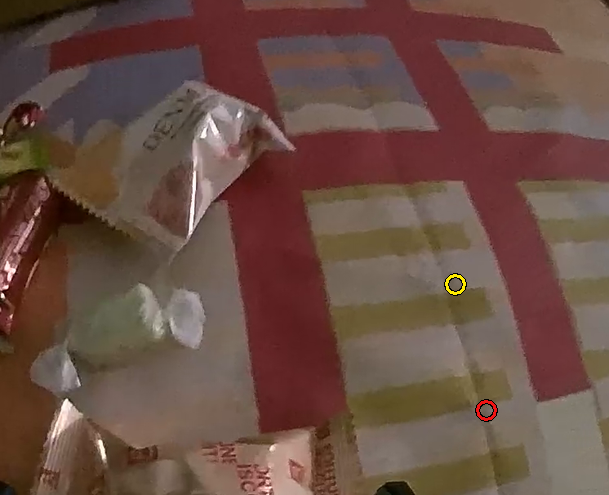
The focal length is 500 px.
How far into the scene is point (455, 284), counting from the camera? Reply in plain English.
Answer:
The depth is 159 mm.
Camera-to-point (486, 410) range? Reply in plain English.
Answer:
Looks like 138 mm.
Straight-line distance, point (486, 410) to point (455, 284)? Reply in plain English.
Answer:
Approximately 41 mm.
